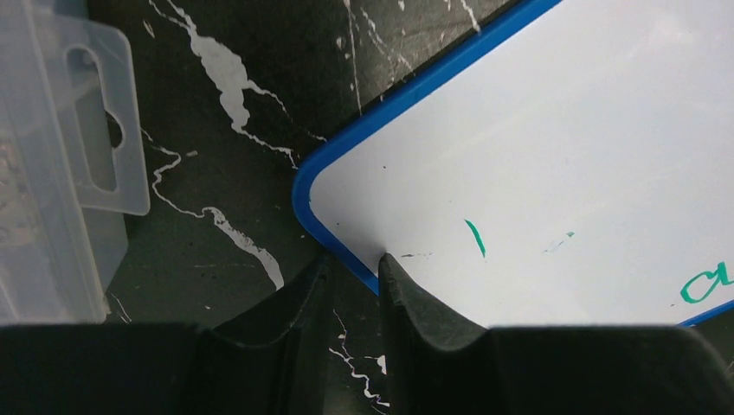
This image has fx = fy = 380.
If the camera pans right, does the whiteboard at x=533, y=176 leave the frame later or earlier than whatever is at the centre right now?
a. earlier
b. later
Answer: b.
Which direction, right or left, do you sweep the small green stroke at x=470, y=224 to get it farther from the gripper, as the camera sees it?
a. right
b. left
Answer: a.
